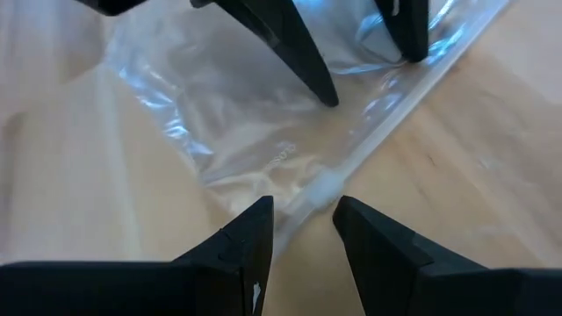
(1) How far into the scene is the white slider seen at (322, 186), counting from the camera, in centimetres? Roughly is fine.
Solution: 12
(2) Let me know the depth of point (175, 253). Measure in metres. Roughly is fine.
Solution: 0.12
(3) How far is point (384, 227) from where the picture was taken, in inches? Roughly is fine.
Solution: 3
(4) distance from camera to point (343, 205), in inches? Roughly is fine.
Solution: 4
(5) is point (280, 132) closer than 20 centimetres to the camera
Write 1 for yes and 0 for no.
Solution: 1
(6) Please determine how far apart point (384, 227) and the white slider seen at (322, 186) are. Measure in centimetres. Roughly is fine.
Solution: 4
